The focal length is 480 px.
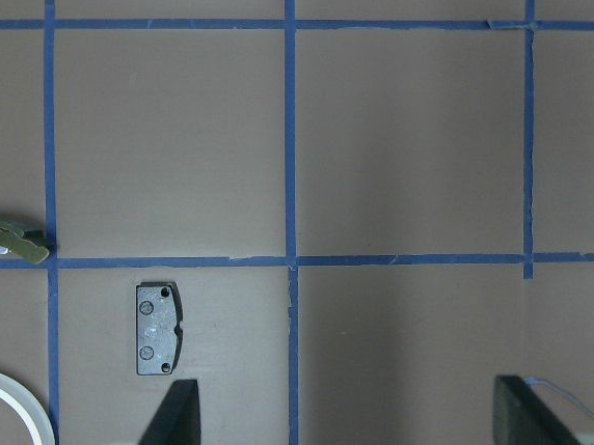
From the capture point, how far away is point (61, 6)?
0.476m

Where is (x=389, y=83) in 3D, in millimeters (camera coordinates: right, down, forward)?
(94, -141, 481)

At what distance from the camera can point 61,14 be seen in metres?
0.476

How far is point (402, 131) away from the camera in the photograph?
483mm

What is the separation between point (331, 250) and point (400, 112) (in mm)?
156

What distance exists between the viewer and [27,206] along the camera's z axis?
0.483 metres

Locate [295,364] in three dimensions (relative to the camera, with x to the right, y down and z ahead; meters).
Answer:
(-0.001, 0.144, 0.491)

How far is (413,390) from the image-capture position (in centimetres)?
49.3

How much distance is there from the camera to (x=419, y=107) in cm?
48.2

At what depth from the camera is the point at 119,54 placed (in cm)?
47.8

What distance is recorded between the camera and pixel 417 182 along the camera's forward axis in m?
0.485

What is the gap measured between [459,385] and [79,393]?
38.5 cm

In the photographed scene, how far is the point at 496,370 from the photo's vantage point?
49.3cm

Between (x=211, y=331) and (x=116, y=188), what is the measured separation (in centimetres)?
17.2

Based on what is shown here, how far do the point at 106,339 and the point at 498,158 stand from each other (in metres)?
0.438

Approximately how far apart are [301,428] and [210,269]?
0.615ft

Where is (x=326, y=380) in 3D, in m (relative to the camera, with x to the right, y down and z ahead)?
(0.030, 0.160, 0.492)

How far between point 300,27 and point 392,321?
311mm
